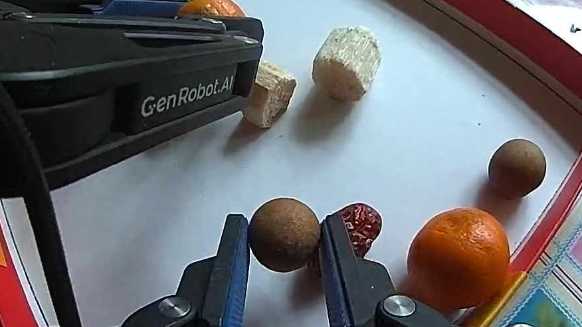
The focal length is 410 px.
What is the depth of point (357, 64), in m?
0.163
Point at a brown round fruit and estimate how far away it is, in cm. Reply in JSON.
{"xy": [282, 230], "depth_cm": 11.8}
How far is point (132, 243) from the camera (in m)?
0.151
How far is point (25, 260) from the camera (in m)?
0.150
